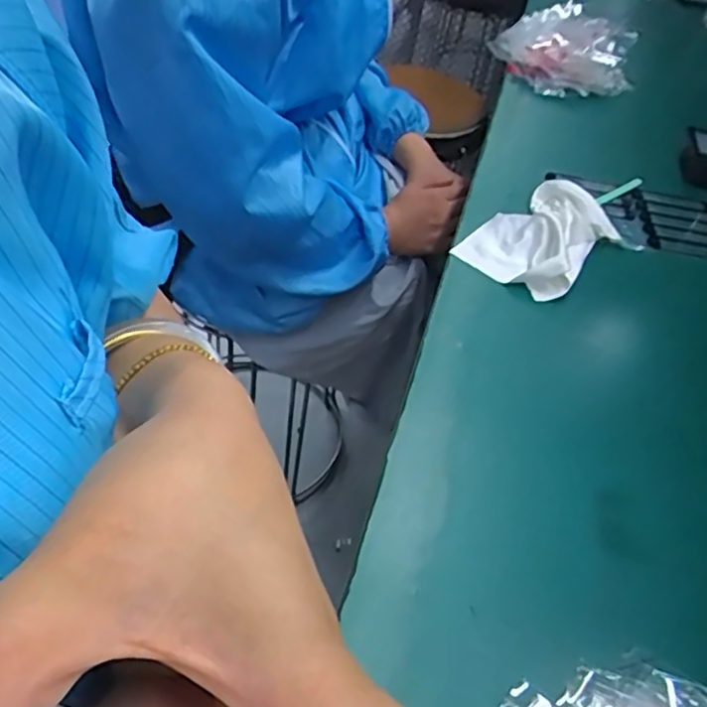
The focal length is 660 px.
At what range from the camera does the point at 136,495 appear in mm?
137

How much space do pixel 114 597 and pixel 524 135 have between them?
2.516 feet

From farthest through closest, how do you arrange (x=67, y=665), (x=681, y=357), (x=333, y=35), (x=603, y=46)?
1. (x=603, y=46)
2. (x=333, y=35)
3. (x=681, y=357)
4. (x=67, y=665)

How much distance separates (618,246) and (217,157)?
0.352 meters

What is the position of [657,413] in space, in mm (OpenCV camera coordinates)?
(230, 45, 499)

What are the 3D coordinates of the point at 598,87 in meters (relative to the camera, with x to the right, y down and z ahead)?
(0.286, -0.310, 0.771)

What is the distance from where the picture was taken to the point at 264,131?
57.0 cm

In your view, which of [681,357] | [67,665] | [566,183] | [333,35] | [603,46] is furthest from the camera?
[603,46]

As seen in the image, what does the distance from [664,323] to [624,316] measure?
0.109ft

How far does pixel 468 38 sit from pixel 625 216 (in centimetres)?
148.6

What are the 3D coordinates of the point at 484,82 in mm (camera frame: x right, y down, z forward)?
(338, -700, 1709)

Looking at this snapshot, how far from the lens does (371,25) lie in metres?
0.682

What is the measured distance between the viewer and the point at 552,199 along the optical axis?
57.1cm

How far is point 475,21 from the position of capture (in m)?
1.789

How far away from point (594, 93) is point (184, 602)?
75.4 cm

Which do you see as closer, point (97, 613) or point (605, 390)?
point (97, 613)

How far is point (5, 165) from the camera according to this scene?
0.532 ft

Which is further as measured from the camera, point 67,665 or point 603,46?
point 603,46

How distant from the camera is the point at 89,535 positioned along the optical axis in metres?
0.128

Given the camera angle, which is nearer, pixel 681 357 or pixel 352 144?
pixel 681 357

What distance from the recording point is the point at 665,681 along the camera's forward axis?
0.274 metres

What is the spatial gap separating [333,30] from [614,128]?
32.4 cm

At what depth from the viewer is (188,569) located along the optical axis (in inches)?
5.22
